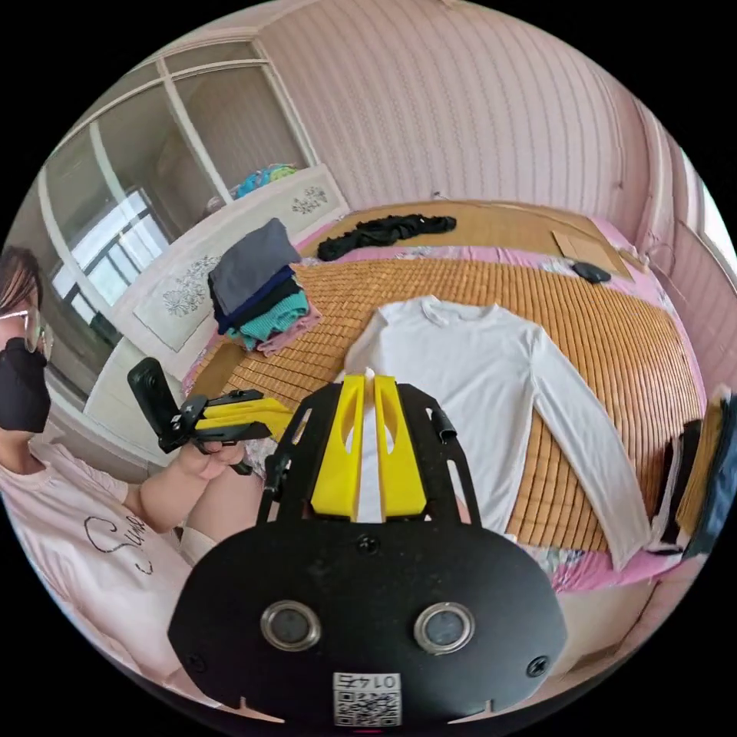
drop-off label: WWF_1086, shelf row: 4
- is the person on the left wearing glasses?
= yes, they are
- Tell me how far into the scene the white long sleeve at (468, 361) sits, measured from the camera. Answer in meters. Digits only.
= 0.490
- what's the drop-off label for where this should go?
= WWF_1086
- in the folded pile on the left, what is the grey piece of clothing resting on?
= a dark blue folded garment
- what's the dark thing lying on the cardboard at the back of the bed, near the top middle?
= it's a crumpled piece of black fabric.
